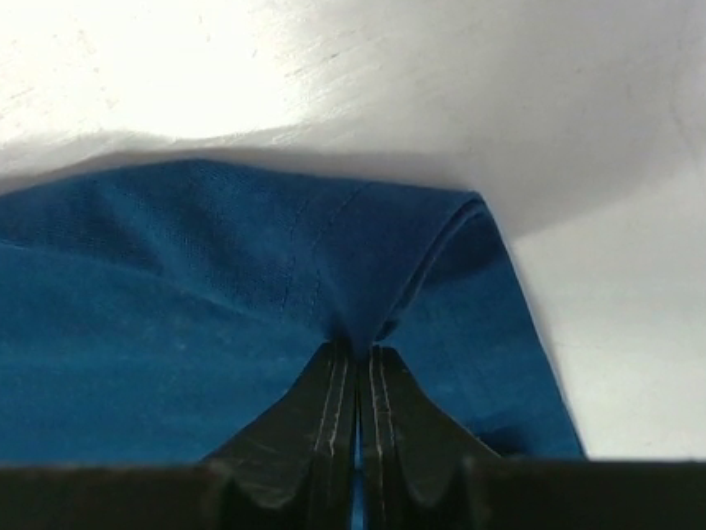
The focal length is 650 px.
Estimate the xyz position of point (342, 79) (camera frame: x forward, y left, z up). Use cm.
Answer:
(13.0, 0.2, 3.7)

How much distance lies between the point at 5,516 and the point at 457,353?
153 mm

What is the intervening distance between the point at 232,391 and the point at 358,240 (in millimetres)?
70

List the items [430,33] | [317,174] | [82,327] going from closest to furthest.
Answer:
[430,33] → [317,174] → [82,327]

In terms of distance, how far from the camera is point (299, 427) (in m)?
0.091

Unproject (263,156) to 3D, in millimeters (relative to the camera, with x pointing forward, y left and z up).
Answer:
(142, 20, 24)

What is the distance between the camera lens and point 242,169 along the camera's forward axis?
0.472ft

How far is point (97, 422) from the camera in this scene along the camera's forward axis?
0.196 metres

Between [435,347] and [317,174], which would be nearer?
[317,174]

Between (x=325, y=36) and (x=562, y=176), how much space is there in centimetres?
5.9

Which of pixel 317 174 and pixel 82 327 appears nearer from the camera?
pixel 317 174

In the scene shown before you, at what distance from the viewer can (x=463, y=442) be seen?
8.6cm

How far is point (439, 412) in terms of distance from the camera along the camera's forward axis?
98mm

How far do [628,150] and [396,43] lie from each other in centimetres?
5.5

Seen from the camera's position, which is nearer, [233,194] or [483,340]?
[233,194]

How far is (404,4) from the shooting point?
12.0 centimetres

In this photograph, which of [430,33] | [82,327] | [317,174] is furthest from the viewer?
[82,327]

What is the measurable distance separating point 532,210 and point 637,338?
5.3cm

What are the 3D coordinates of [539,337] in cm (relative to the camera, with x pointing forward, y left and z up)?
(17.2, -5.0, -1.9)

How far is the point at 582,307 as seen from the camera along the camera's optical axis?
16.6 cm

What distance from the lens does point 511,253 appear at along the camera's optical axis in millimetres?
156

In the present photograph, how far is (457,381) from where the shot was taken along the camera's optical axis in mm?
183

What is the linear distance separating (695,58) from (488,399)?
0.105 m
